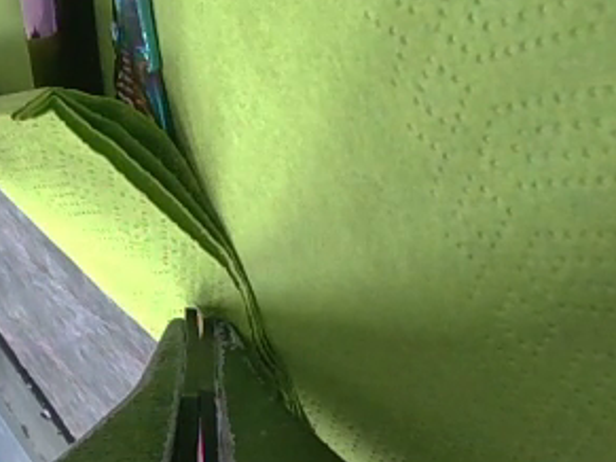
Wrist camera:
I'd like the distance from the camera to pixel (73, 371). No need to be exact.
Depth: 28 cm.

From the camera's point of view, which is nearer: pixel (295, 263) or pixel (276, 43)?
That's pixel (276, 43).

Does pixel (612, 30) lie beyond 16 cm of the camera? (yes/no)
no

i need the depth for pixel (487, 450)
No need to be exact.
It's roughly 10 cm from the lens.

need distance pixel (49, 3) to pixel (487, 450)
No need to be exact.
Somewhere around 9 cm.

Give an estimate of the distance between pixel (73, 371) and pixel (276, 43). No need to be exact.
Around 21 cm, point to point.

